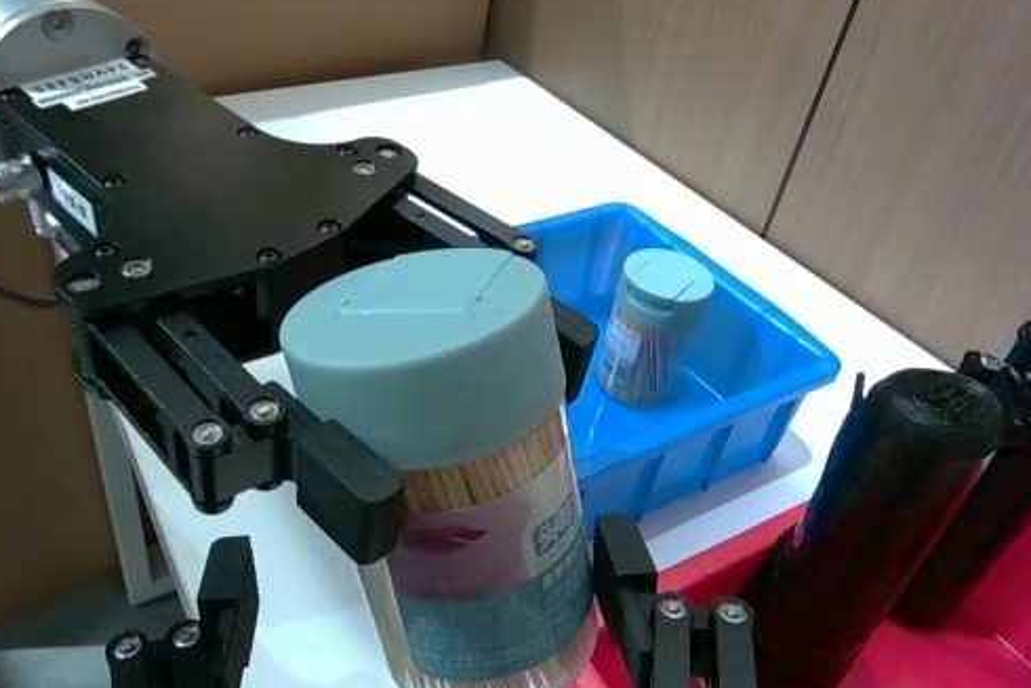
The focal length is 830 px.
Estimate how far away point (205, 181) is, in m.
0.180
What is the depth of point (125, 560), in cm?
98.7
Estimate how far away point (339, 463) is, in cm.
13.1
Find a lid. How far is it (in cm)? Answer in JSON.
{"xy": [423, 352], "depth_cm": 12.9}
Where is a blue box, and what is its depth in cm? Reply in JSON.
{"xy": [752, 362], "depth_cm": 46.1}
